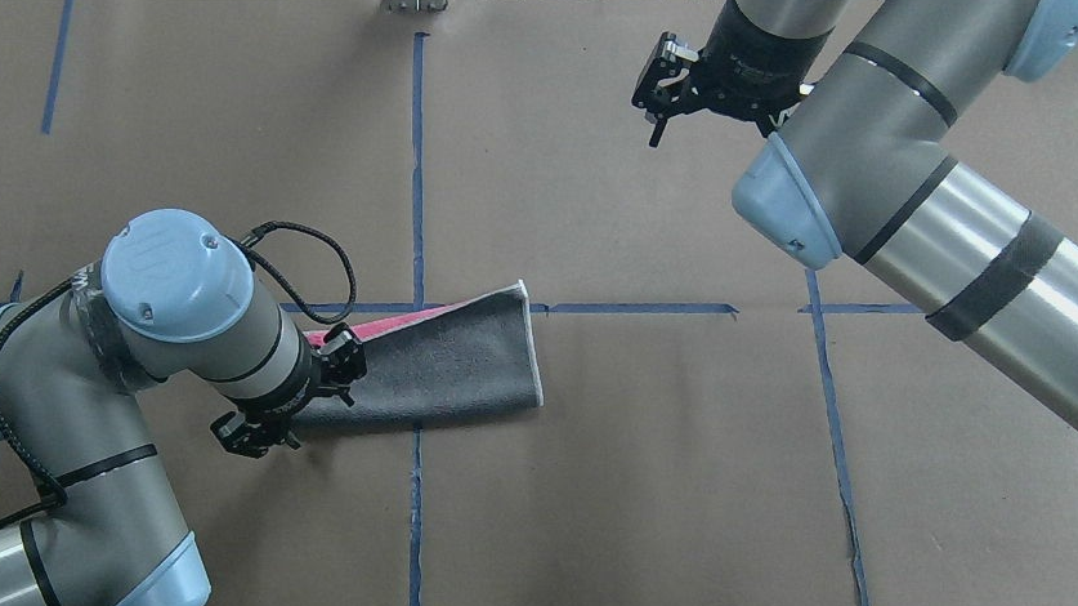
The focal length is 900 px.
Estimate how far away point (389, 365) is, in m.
0.864
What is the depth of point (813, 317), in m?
0.895
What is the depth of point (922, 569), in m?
0.809
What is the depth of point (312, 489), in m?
0.830
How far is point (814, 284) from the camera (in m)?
0.908
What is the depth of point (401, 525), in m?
0.820
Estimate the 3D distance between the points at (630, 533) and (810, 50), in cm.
41.8
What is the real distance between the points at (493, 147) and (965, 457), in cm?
56.0
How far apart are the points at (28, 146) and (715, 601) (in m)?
0.834
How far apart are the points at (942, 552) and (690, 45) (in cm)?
60.3
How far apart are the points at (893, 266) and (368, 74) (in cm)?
65.6
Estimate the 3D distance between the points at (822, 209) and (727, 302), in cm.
39.5
